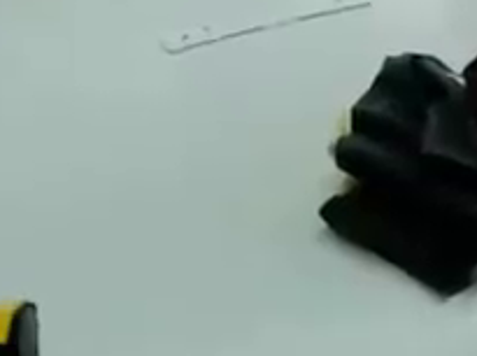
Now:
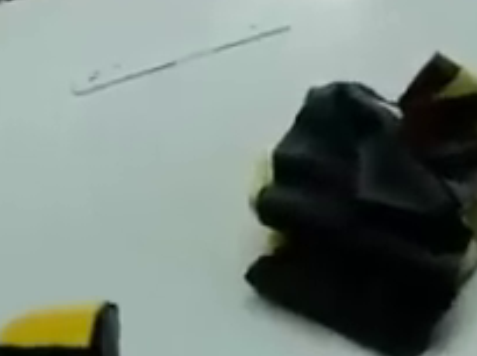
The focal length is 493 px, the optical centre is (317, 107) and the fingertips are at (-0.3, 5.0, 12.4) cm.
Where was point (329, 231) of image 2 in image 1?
[396, 178]
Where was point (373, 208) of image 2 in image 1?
[435, 162]
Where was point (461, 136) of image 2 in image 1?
out of view
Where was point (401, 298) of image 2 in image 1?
[450, 241]
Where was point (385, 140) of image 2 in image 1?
[449, 105]
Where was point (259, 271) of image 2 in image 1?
[332, 208]
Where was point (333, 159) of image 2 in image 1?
[407, 119]
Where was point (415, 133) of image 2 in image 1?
[476, 101]
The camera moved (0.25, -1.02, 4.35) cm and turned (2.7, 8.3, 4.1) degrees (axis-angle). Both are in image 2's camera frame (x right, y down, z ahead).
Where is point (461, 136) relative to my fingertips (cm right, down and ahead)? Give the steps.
In image 1: out of view, so can't triangulate
Depth by eye ≈ 28.9 cm
Right of the camera ≈ 8.7 cm
Down from the camera ≈ 1.7 cm
From the fingertips = (right, down, depth) − fingertips = (8.7, 1.7, 28.9) − (-0.3, 5.0, 12.4) = (9.0, -3.3, 16.5) cm
Between the fingers? no
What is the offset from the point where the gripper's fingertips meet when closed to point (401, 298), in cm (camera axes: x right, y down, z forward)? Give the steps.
In image 1: (450, 241)
Lens distortion: too large to triangulate
Depth by eye ≈ 24.1 cm
Right of the camera ≈ 4.4 cm
Down from the camera ≈ 10.0 cm
From the fingertips = (right, down, depth) − fingertips = (4.4, 10.0, 24.1) − (-0.3, 5.0, 12.4) = (4.7, 5.0, 11.7) cm
Between the fingers? no
